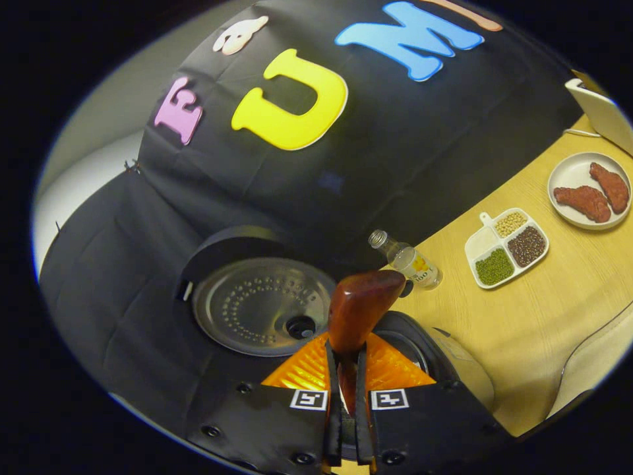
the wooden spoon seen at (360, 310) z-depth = 8.4 centimeters
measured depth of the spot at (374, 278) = 8.5 centimeters
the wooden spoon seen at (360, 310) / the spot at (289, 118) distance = 53.9 centimeters
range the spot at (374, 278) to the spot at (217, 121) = 68.9 centimeters
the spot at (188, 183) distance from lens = 62.9 centimeters
